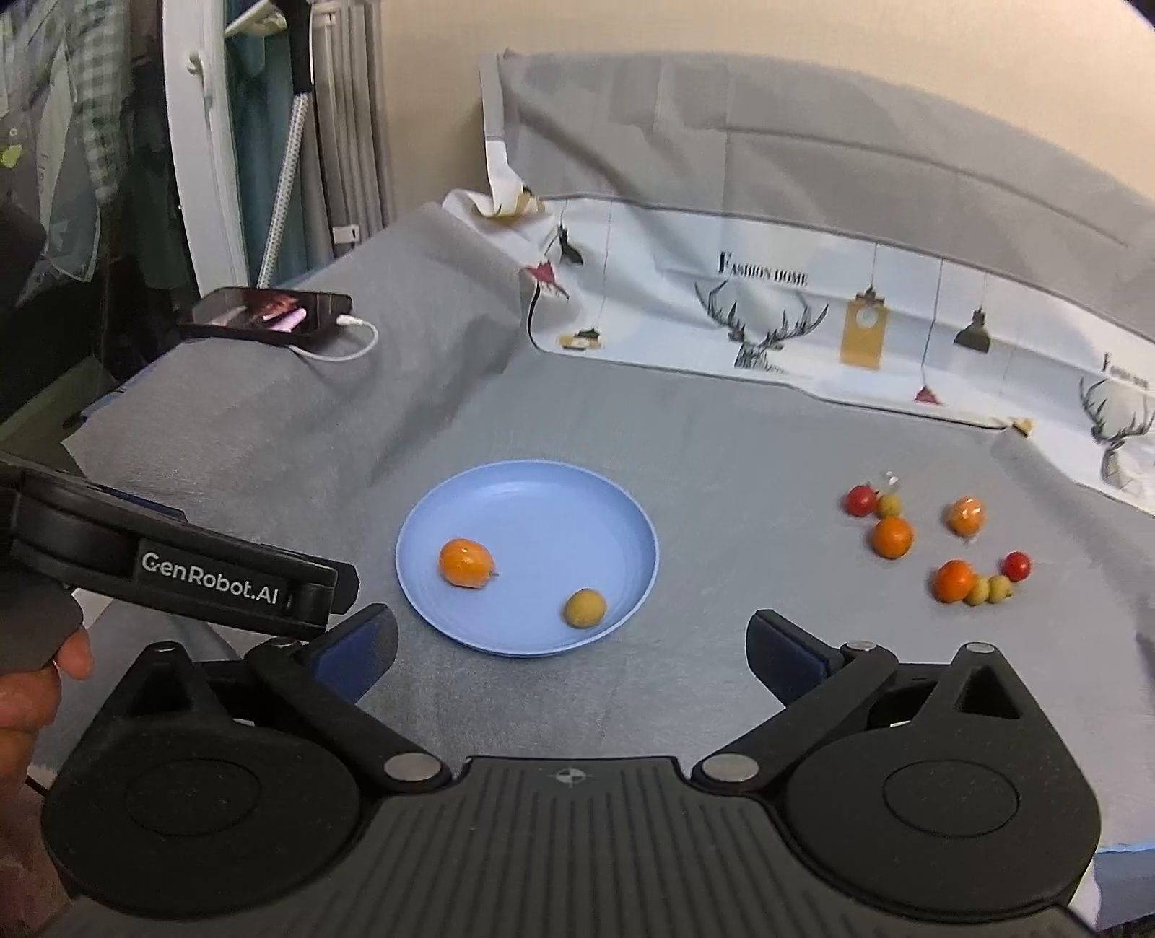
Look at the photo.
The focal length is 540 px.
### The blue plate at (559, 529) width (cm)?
19.7 centimeters

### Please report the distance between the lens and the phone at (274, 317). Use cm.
38.6 centimeters

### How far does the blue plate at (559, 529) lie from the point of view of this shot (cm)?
44.3 centimeters

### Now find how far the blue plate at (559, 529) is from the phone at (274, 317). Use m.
0.301 meters

